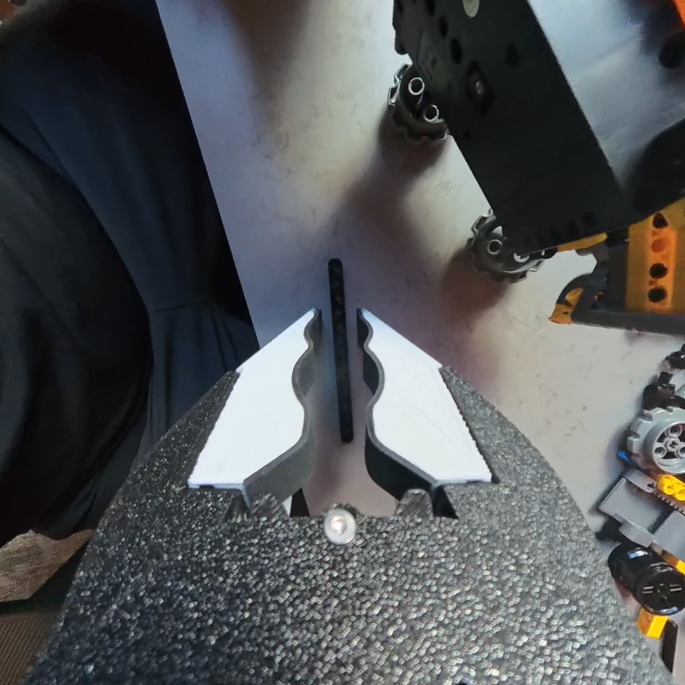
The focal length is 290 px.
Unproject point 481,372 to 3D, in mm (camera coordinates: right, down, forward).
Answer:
(81, 17, 168)

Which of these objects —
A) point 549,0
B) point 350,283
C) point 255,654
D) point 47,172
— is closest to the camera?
point 255,654

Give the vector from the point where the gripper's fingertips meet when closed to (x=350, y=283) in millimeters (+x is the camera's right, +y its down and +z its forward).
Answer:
(5, -19, 9)

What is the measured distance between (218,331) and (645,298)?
299 millimetres

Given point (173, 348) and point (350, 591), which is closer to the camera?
point (350, 591)

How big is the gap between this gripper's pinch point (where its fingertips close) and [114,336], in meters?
0.190

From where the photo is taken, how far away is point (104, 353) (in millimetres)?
214

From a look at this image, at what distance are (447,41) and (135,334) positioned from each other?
0.889 feet

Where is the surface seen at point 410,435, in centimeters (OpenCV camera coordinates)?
(1.8, 2.4, 7.4)

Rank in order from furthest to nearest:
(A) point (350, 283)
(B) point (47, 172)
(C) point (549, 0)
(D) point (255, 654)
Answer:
(B) point (47, 172)
(A) point (350, 283)
(C) point (549, 0)
(D) point (255, 654)

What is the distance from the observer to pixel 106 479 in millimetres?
256

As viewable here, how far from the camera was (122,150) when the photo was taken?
23.2 centimetres

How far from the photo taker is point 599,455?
0.174 meters

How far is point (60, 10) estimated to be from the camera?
22.1 cm

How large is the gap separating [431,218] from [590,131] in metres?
0.093

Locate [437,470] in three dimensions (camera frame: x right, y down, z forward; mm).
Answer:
(22, 29, 65)

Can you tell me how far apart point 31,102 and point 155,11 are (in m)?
0.120

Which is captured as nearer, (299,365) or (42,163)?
(299,365)

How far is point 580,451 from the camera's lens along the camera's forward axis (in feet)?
0.569

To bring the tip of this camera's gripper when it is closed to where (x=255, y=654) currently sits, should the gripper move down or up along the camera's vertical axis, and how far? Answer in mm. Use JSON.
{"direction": "down", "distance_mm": 56}

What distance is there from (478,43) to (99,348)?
10.49 inches

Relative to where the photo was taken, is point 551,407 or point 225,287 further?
point 225,287

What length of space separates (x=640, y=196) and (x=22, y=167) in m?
0.335

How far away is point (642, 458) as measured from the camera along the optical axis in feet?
0.537

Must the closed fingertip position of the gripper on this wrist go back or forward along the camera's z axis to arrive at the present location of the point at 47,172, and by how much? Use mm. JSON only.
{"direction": "forward", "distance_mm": 66}

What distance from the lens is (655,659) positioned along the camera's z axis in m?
0.042

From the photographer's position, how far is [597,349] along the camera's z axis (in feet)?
0.542
